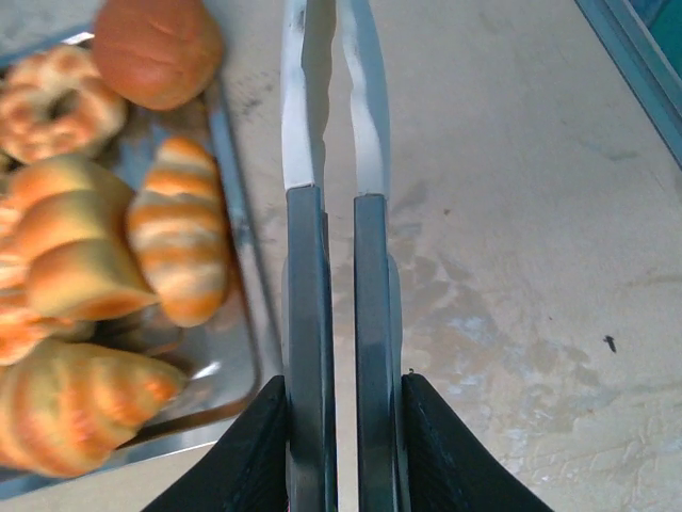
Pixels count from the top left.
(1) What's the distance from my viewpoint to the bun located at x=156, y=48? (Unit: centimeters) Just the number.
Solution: 27.7
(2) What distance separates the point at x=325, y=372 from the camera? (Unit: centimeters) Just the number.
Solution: 8.5
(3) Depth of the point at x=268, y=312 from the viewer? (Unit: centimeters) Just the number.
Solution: 27.6
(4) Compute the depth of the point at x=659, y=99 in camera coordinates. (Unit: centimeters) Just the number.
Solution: 26.6
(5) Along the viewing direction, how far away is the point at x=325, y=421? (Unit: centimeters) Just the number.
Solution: 8.2
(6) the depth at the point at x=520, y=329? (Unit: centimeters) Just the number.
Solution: 24.9
